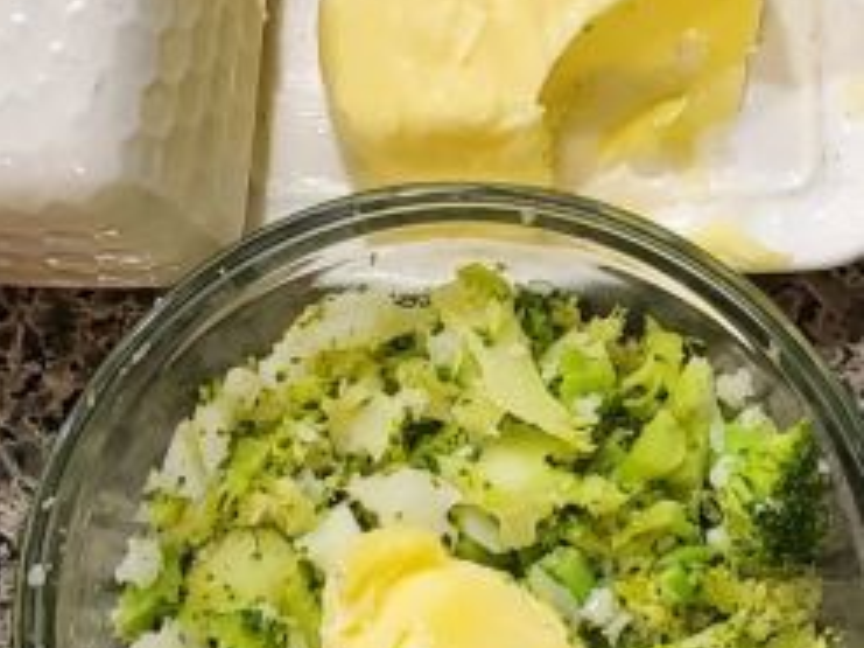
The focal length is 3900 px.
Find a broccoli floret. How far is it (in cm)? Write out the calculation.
Pixel: (771, 492)
Endpoints: (760, 418), (781, 565)
Size in the image = √((781 − 760)² + (565 − 418)²) = 148 px
Real size ≈ 2.8 cm
Distance from the camera = focal length × real size ÷ size in the image = 3900 × 2.8 ÷ 148 = 73.8 cm
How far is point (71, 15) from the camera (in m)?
0.754
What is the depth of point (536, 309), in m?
0.774
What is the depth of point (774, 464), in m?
0.747
